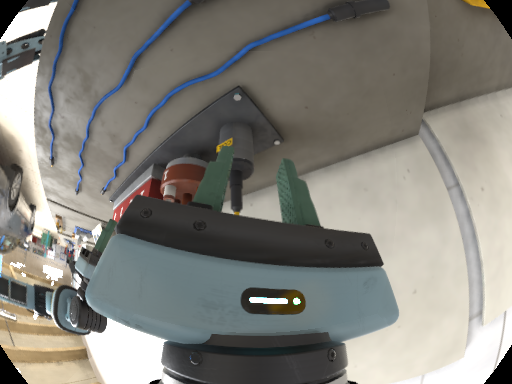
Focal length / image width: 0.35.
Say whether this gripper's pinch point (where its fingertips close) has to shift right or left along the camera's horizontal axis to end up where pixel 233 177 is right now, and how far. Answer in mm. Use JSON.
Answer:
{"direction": "left", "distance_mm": 32}

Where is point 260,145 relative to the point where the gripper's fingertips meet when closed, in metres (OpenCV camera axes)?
(0.008, -0.064, 0.185)

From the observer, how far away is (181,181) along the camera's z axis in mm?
272

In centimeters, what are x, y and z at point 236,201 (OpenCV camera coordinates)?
(-2.6, 1.2, 23.4)

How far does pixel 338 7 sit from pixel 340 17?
0.01 m

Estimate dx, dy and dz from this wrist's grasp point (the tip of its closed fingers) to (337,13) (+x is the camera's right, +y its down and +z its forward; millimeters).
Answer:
(88, -169, -40)

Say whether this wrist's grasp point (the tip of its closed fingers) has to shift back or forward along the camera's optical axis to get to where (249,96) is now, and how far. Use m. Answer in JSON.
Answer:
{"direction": "forward", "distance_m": 0.092}

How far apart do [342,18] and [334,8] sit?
0.01m

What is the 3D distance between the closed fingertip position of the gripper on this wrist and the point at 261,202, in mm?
351

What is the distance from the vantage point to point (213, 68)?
194mm

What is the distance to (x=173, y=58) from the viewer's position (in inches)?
6.67

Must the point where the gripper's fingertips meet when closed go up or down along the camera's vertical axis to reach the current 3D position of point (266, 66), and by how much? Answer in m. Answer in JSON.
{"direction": "up", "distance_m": 0.142}

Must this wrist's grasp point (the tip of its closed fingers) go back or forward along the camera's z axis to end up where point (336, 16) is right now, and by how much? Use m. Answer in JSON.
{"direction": "back", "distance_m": 0.037}

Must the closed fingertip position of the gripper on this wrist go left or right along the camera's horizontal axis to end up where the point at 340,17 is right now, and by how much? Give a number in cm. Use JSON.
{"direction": "right", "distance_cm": 9.3}

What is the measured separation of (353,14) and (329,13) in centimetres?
2.8

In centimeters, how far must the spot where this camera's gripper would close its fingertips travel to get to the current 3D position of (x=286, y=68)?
15.7

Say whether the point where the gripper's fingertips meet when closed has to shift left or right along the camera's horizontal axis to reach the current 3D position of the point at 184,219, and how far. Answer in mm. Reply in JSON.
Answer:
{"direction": "left", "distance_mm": 25}

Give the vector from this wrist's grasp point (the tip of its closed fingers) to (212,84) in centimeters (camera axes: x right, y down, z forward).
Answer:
(-6.2, -12.7, 6.7)

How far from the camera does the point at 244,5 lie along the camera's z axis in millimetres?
120

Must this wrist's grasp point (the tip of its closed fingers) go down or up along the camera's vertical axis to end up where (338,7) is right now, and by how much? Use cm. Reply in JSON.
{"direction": "up", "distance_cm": 17.7}
